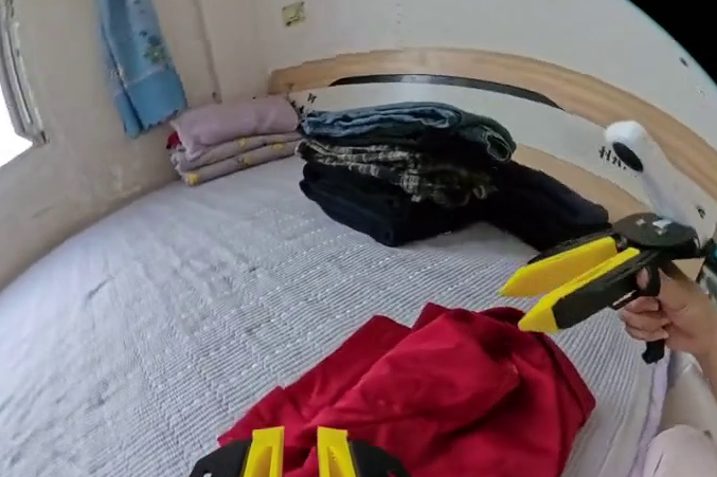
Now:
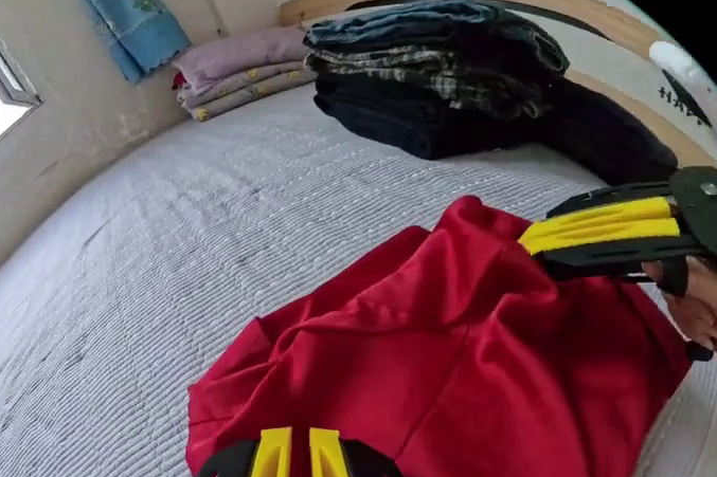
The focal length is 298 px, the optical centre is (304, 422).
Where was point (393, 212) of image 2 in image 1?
[364, 295]
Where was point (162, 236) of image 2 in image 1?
[172, 299]
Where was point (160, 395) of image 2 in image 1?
[192, 434]
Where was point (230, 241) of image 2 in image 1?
[237, 313]
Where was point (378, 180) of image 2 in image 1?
[352, 266]
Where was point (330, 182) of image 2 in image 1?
[315, 266]
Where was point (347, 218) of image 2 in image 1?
[330, 299]
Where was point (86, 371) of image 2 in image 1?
[111, 414]
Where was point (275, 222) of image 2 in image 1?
[273, 299]
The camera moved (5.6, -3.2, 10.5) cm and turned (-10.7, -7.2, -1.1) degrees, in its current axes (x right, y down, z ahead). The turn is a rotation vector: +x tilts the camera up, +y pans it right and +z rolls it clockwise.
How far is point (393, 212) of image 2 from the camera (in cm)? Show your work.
In image 1: (364, 295)
Lens distortion: too large to triangulate
Depth ≈ 34.7 cm
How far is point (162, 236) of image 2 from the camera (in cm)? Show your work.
In image 1: (172, 299)
Lens distortion: too large to triangulate
Depth ≈ 48.3 cm
